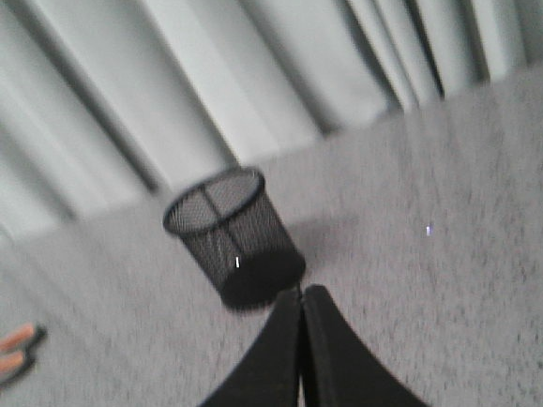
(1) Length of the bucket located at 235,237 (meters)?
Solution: approximately 0.119 m
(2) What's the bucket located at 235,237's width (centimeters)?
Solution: approximately 7.4 cm
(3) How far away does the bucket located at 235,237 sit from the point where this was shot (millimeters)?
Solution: approximately 342 mm
